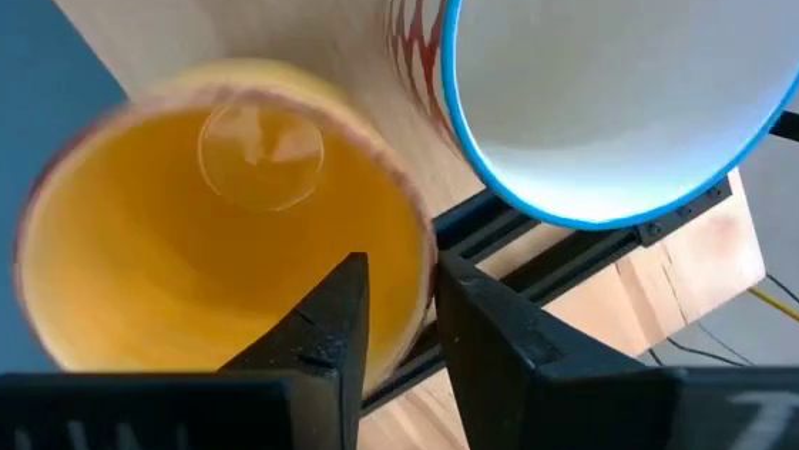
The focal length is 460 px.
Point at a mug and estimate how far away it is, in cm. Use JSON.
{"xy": [168, 265], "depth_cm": 14.6}
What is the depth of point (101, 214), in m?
0.12
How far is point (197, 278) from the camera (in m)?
0.15
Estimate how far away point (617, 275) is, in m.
0.33
